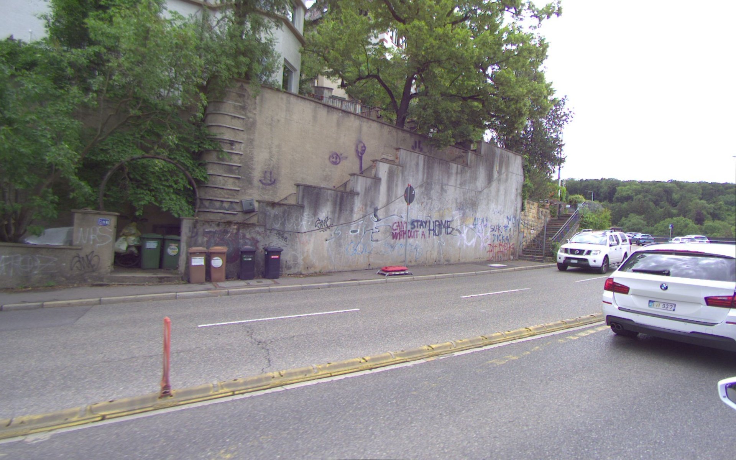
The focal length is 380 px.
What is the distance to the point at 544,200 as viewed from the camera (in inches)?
1000

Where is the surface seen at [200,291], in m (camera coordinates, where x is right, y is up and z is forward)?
(-4.13, -1.37, 9.16)

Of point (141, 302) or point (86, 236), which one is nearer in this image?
point (141, 302)

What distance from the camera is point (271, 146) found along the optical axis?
13.3 meters

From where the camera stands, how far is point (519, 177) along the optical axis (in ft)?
64.7

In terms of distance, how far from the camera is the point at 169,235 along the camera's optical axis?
1197 cm

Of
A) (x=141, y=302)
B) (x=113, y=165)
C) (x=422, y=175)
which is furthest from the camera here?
(x=422, y=175)

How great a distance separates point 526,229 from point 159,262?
1987 cm

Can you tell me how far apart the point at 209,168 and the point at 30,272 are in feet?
17.6

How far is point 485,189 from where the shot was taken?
17.9 metres

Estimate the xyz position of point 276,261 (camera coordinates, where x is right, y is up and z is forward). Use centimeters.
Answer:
(-280, -82, 1121)

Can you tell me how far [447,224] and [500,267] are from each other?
277cm

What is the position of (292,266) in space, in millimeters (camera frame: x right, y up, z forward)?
(-2481, -1018, 11988)

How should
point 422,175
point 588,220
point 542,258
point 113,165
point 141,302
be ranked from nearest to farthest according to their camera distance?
point 141,302
point 113,165
point 422,175
point 542,258
point 588,220

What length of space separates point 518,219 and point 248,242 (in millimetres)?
16795

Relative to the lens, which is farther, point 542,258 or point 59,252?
point 542,258

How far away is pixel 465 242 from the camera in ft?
56.4

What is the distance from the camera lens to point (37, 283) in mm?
8956

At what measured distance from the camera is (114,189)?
422 inches

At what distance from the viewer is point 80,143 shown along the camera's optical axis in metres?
10.5

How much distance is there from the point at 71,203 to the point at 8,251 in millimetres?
2351

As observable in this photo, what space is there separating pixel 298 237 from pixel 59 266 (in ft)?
19.8

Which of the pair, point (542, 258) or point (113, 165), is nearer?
point (113, 165)
